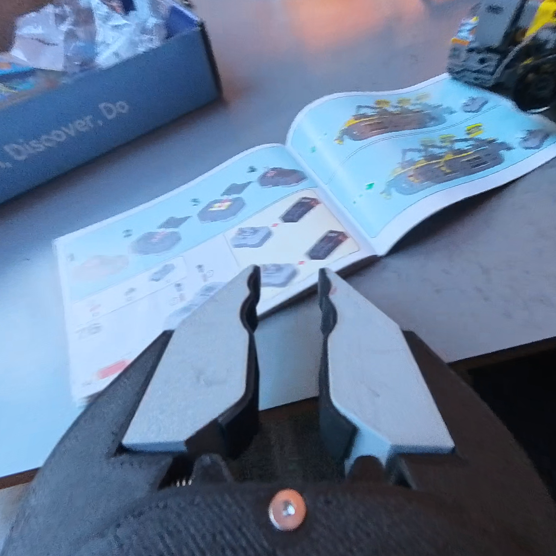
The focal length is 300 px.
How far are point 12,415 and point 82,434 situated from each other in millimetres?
144

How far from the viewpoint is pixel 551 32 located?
0.183 meters

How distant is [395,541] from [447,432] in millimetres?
28

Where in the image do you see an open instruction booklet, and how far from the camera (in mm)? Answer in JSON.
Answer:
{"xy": [321, 187], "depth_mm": 213}

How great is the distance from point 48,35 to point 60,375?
347 millimetres

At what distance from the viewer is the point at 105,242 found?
22.0 centimetres

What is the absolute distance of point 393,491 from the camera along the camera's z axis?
49mm

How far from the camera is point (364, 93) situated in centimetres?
26.6

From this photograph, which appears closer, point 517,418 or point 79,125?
point 517,418

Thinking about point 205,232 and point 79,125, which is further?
point 79,125

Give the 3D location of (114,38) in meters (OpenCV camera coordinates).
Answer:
(-0.148, -0.218, 0.305)

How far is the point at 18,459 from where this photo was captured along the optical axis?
14.8cm

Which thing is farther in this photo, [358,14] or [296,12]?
[296,12]

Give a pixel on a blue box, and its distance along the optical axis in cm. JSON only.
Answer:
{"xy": [58, 121], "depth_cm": 24.3}

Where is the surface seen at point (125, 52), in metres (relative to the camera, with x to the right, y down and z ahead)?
(-0.135, -0.199, 0.295)

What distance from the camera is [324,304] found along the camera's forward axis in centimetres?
10.6

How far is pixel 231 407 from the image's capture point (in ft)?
0.227

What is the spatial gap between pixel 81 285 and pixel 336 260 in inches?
6.43

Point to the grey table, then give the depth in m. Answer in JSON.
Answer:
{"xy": [457, 289], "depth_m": 0.165}

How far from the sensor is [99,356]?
170 millimetres
